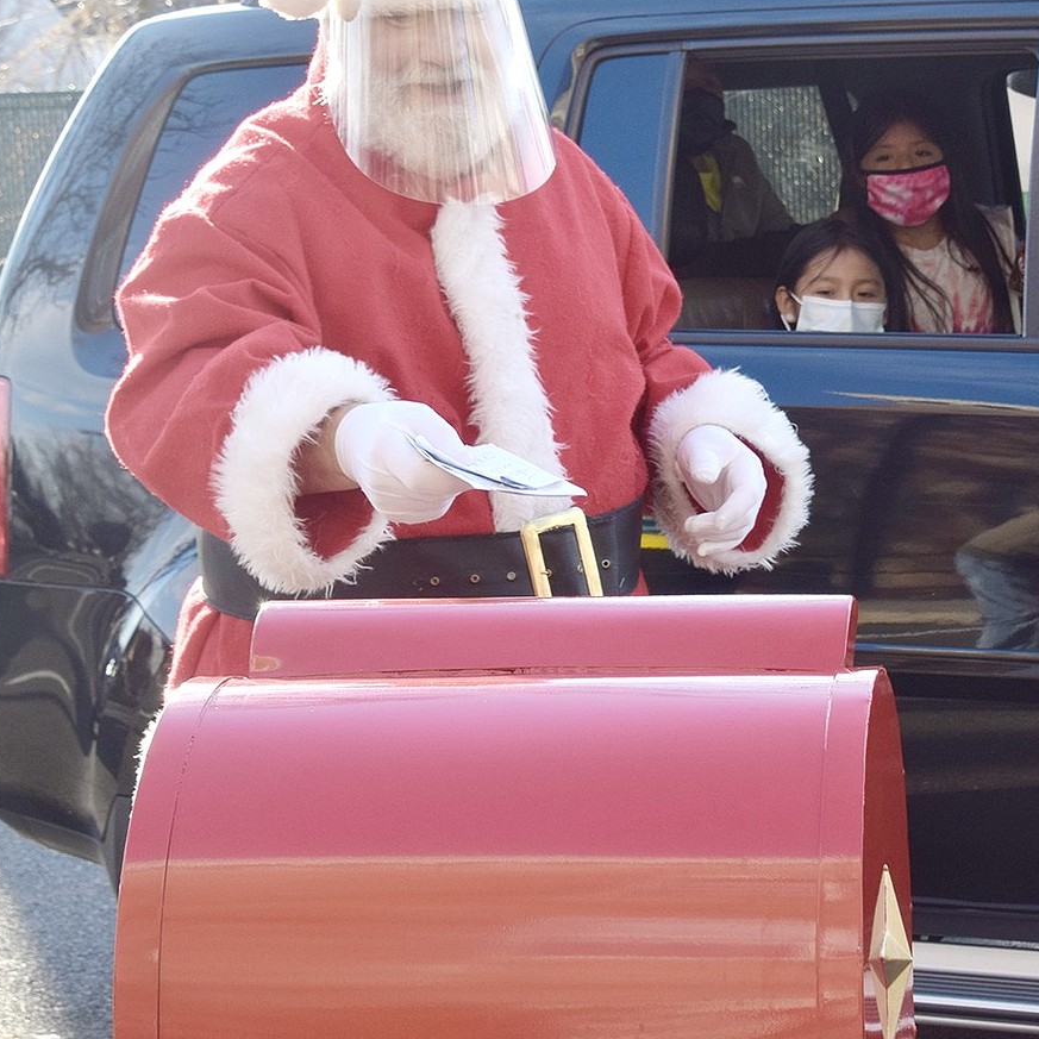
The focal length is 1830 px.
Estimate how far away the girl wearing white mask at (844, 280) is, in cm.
336.9
